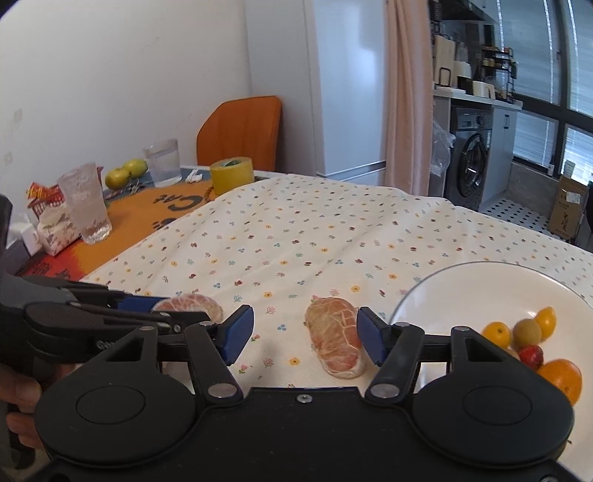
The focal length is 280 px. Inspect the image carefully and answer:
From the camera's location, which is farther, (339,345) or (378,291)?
(378,291)

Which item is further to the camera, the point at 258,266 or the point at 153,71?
the point at 153,71

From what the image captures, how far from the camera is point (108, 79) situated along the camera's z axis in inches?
31.08

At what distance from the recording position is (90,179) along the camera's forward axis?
0.337 metres

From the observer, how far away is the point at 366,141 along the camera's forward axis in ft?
3.325

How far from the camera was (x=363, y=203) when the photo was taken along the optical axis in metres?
0.408

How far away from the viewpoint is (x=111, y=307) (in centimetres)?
17.7

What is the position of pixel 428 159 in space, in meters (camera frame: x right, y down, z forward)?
(0.564, -0.389, 1.128)

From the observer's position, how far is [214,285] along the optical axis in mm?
266

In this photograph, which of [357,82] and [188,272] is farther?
[357,82]

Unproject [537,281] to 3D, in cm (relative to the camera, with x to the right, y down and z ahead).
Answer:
(20.6, 3.2, 17.9)

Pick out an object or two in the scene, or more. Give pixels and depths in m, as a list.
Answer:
- white plate (463, 293): 0.197 m

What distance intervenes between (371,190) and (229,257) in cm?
26.5

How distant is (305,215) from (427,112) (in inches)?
38.38

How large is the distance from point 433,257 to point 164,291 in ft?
0.944

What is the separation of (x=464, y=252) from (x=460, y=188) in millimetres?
1518

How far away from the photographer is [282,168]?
113.5 cm

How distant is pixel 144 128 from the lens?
0.989 meters
